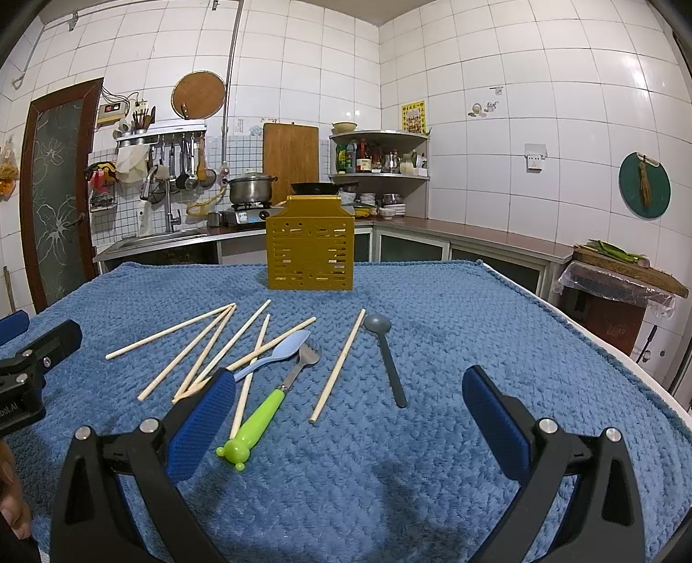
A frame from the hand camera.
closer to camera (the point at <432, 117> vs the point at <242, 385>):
The point at <242, 385>
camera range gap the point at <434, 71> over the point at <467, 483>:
4.7 feet
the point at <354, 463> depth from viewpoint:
0.5 feet
